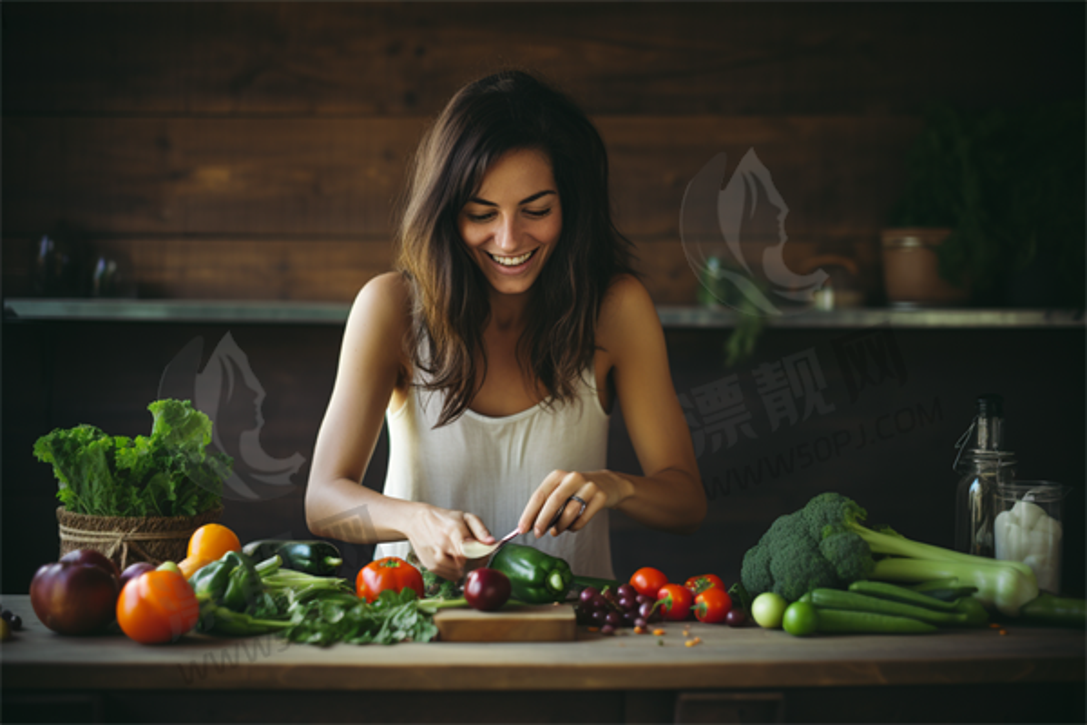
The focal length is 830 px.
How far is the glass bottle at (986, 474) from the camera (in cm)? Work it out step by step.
Endpoints: (995, 394), (972, 554)
Physical span ≈ 23.6 cm
Span in pixels = √((995 − 972)² + (554 − 394)²) = 162 px
Depth = focal length × physical span ÷ span in pixels = 830 × 23.6 ÷ 162 = 120.9 cm
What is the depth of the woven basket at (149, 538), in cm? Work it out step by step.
Endpoints: (55, 515), (220, 515)
Physical span ≈ 25.8 cm
Span in pixels = 220 − 55 = 165 px
Depth = focal length × physical span ÷ span in pixels = 830 × 25.8 ÷ 165 = 129.8 cm
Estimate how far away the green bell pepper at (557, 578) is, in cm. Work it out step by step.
Endpoints: (502, 546), (614, 588)
Physical span ≈ 16.6 cm
Span in pixels = √((614 − 502)² + (588 − 546)²) = 120 px
Depth = focal length × physical span ÷ span in pixels = 830 × 16.6 ÷ 120 = 114.8 cm
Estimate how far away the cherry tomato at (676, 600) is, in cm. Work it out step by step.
Endpoints: (675, 583), (675, 620)
Physical span ≈ 5.1 cm
Span in pixels = 620 − 583 = 37 px
Depth = focal length × physical span ÷ span in pixels = 830 × 5.1 ÷ 37 = 114.4 cm
